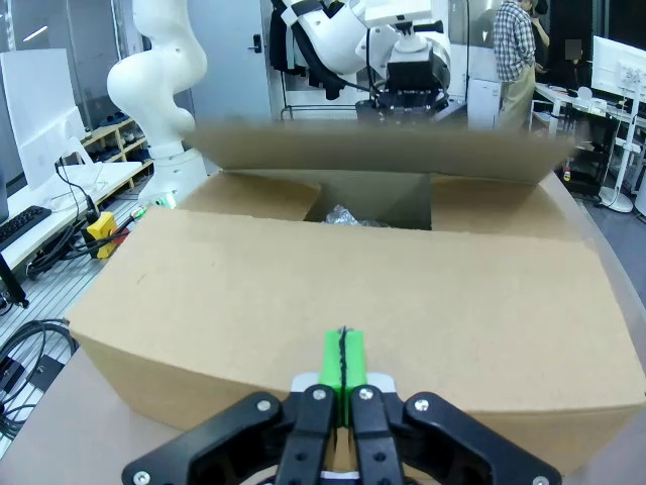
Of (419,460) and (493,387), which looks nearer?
(419,460)

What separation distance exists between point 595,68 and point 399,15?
263.5 centimetres

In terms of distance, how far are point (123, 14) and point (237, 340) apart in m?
3.843

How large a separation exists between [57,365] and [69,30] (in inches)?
121.53

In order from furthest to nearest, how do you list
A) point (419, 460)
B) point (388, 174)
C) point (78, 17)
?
point (78, 17)
point (388, 174)
point (419, 460)

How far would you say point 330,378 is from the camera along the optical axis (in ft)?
0.389

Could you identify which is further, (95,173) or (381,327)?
(95,173)

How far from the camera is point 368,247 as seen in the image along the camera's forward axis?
23.4 centimetres

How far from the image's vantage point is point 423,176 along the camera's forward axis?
339 mm

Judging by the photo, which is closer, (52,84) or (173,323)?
(173,323)

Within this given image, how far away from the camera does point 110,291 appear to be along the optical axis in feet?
0.704

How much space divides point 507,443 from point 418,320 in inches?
4.23

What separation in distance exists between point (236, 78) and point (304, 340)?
389.6 centimetres

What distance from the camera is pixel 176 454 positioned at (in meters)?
0.076

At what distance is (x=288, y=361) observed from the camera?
168 millimetres

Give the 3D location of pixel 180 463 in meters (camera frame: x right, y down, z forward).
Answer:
(-0.035, 0.052, 0.073)

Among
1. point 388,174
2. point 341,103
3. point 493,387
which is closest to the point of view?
point 493,387

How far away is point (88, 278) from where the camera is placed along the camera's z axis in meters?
0.645

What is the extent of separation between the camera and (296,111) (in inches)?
156.93

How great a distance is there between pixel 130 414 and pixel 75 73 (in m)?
3.282

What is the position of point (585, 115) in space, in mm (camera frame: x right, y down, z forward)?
(1832, -943, 1923)

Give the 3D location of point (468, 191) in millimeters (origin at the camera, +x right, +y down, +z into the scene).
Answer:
(131, -54, 307)

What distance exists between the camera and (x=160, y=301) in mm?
207
